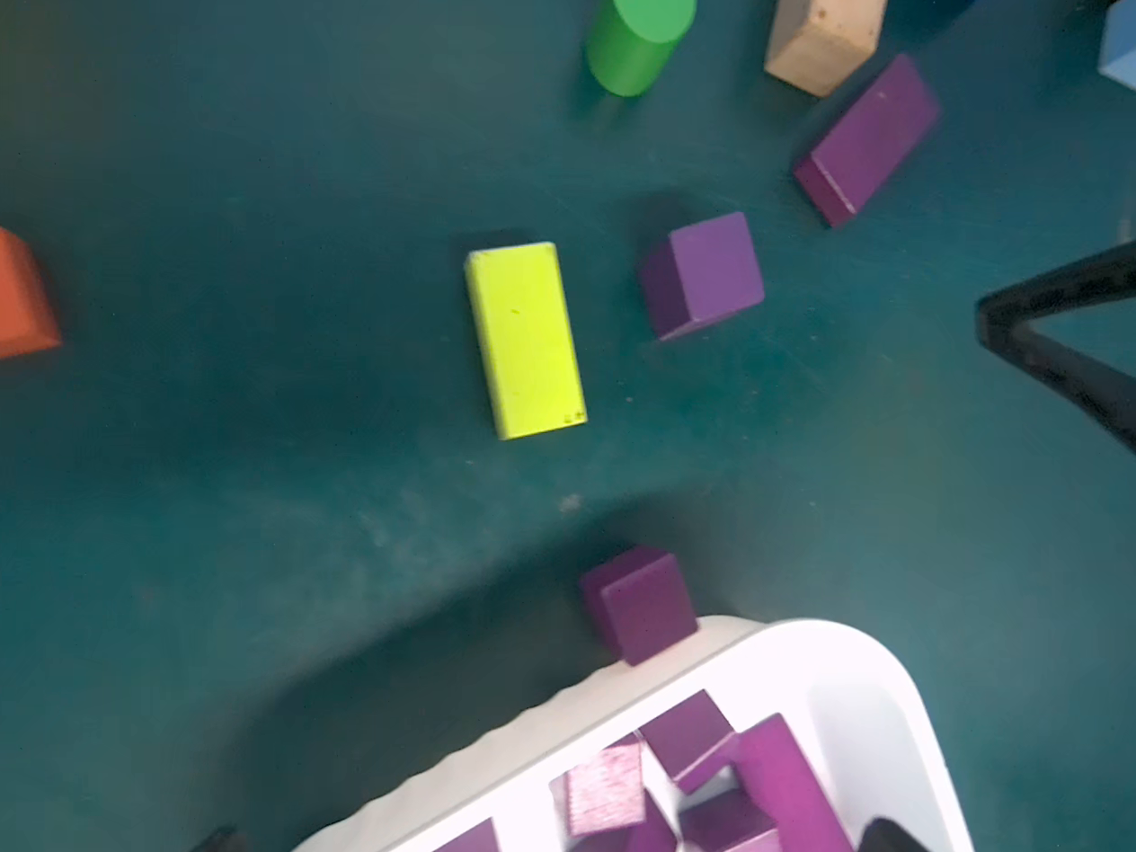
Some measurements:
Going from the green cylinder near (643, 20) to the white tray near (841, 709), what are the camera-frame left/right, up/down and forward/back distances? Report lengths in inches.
3.1 in to the right / 8.6 in down / 1.2 in forward

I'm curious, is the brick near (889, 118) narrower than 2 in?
yes

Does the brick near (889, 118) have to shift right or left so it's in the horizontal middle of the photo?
left

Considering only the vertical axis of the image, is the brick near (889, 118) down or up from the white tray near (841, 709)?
up

